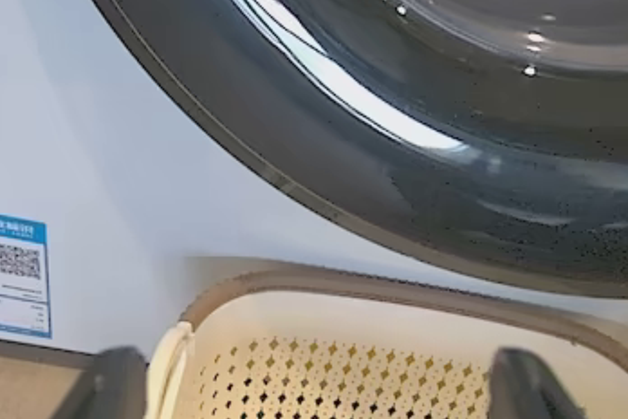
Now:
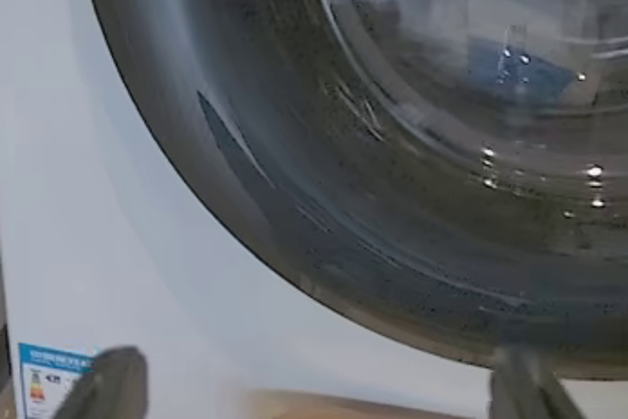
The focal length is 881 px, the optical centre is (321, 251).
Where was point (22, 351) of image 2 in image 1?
out of view
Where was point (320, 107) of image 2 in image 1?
out of view
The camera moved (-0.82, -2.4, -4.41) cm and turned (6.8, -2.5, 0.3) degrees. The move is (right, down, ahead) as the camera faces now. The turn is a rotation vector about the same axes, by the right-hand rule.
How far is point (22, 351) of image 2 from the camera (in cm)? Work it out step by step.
Same point in image 1: out of view, so can't triangulate
Depth: about 56.7 cm
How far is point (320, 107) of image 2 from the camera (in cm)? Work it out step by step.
Same point in image 1: out of view, so can't triangulate
Depth: about 42.5 cm
